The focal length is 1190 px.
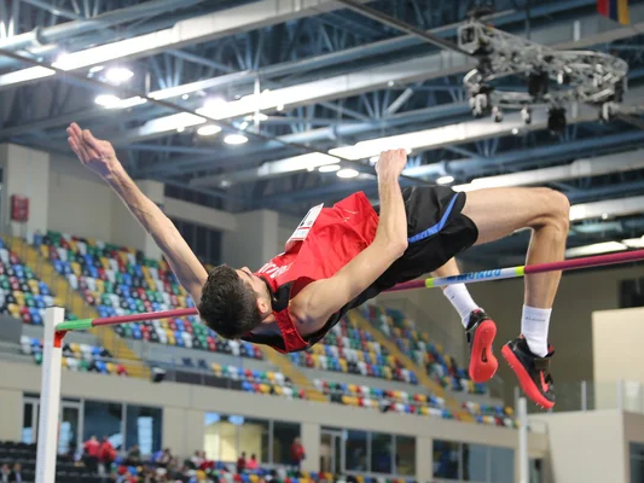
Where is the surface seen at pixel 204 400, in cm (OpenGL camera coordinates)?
(-183, -248, -1851)

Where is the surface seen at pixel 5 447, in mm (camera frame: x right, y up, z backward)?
(-4043, -2631, -15146)

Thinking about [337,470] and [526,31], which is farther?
[337,470]

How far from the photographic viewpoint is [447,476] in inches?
898

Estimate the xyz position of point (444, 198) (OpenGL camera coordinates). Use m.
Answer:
(0.46, 0.16, -4.46)

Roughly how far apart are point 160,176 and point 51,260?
359cm

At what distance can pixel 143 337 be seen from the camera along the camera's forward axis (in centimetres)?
1964

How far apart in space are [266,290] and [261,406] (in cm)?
1536

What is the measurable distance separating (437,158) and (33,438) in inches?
376

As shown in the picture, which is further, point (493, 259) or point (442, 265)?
point (493, 259)

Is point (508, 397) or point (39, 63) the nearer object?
point (39, 63)

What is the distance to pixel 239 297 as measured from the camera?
407 centimetres

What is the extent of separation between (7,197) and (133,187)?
16.0 meters

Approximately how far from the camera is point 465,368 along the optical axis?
2576 cm

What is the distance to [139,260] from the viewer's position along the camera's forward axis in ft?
71.5

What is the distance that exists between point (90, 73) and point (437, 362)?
1169 cm

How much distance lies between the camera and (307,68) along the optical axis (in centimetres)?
1630

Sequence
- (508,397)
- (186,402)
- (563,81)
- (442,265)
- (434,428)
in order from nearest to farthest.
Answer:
(442,265) → (563,81) → (186,402) → (434,428) → (508,397)

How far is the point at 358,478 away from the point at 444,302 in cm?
706

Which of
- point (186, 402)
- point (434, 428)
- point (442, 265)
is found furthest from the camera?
point (434, 428)

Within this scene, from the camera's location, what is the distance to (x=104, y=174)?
4383mm

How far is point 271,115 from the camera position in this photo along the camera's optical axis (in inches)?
778

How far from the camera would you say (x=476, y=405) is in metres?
23.9
